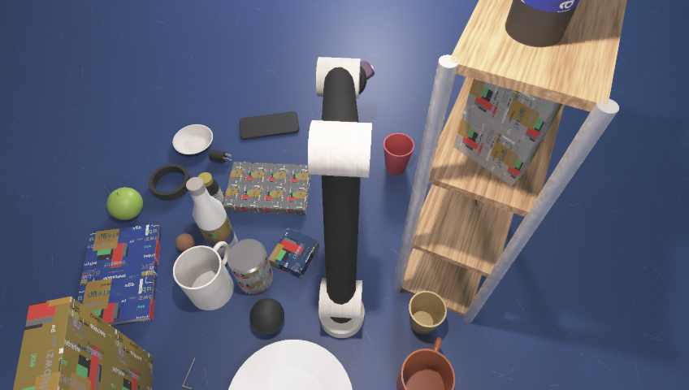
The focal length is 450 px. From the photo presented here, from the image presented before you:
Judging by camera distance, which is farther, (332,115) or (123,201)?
(123,201)

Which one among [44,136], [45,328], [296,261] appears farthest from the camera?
[44,136]

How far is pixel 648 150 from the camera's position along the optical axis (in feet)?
3.698

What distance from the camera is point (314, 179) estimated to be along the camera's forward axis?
1085 mm

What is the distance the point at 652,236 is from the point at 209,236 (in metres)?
0.959

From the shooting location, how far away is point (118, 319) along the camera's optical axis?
873 millimetres

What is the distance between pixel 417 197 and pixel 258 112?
2.331ft

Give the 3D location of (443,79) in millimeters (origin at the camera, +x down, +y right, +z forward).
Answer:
(-117, 100, 452)

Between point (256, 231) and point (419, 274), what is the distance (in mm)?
373

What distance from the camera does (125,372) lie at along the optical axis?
2.371ft

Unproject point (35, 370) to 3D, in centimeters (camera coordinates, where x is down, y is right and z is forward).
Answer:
(21.5, -37.8, 54.6)

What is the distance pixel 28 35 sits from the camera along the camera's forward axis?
4.632ft

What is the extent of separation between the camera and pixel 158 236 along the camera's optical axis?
0.981 meters

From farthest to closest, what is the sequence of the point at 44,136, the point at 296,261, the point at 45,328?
the point at 44,136 → the point at 296,261 → the point at 45,328

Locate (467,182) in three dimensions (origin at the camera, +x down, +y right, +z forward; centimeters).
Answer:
(-1.7, 16.4, 59.4)

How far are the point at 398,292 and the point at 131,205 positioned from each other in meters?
0.611

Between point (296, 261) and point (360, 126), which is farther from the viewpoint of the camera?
point (296, 261)

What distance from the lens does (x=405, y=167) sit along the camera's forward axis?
1071 millimetres

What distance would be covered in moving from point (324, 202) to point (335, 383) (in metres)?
0.389

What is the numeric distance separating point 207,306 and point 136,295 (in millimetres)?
150

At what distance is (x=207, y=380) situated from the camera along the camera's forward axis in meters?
0.826

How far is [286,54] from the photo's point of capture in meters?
1.348

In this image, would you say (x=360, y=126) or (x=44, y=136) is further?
(x=44, y=136)
